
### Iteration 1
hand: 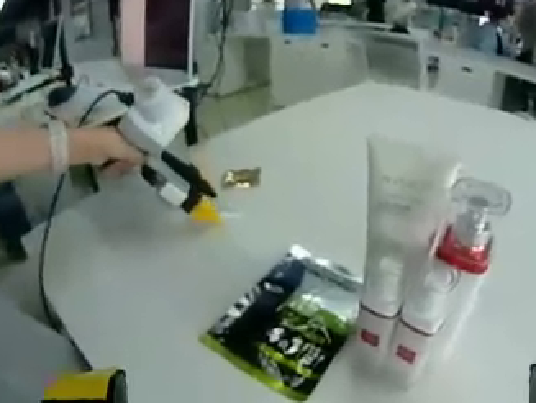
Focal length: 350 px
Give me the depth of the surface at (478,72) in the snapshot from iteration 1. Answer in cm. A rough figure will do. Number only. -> 188

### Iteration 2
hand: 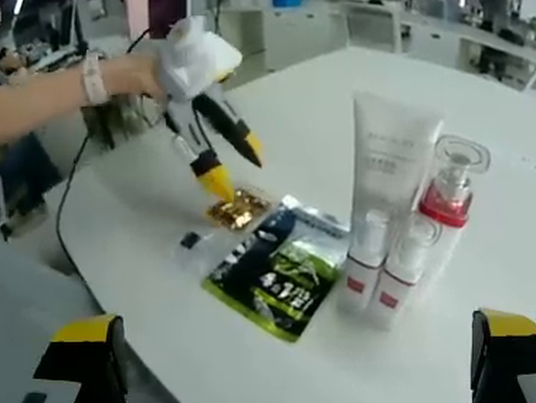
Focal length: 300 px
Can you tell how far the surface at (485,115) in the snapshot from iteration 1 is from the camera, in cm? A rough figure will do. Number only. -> 87
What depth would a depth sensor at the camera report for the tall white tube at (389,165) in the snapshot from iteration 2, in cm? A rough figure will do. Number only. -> 19
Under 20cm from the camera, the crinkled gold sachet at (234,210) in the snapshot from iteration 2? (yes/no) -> No.
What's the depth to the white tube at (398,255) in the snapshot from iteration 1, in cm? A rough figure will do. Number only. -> 21
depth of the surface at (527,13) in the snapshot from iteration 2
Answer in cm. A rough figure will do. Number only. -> 241
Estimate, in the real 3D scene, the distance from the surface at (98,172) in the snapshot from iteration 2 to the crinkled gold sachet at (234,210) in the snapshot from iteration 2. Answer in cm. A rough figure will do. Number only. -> 29
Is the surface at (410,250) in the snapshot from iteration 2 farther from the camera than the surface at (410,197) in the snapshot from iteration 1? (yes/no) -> No.
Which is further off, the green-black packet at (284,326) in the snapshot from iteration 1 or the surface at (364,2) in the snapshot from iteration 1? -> surface at (364,2) in the snapshot from iteration 1
